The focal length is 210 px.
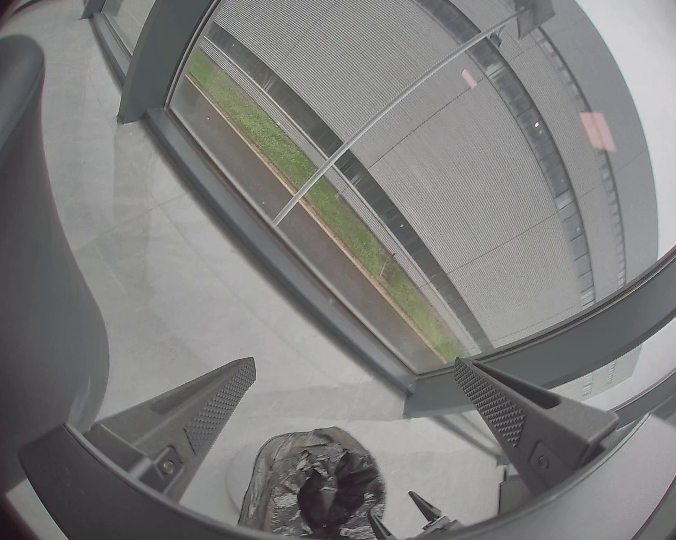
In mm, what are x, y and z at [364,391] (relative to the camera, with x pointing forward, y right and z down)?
(638, 84, 402)

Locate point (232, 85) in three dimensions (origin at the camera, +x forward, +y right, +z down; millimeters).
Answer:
(384, -274, -456)

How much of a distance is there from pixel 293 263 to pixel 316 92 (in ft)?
1.460

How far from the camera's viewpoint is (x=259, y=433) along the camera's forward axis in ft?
1.283

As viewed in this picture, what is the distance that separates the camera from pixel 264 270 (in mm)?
583

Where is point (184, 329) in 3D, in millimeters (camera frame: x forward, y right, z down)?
(387, -327, 130)

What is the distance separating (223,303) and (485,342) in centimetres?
78.5

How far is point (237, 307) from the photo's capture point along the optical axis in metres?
0.491

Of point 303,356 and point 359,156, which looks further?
point 303,356

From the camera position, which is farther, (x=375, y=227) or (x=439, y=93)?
(x=375, y=227)

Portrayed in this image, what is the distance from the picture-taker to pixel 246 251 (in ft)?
1.858

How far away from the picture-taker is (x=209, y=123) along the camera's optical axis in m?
0.463

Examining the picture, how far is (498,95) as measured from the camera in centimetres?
24.8

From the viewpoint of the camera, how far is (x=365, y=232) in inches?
20.30

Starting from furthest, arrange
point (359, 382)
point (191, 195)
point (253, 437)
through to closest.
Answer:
1. point (359, 382)
2. point (191, 195)
3. point (253, 437)

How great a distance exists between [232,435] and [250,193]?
23.71 inches

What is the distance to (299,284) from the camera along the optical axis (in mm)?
599

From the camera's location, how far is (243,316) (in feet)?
1.619

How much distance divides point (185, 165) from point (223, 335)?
1.531 ft

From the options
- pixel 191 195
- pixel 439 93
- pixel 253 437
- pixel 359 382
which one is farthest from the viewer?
pixel 359 382

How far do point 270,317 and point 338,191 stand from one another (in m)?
0.365

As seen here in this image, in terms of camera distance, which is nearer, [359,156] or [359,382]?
[359,156]

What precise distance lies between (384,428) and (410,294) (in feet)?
1.580
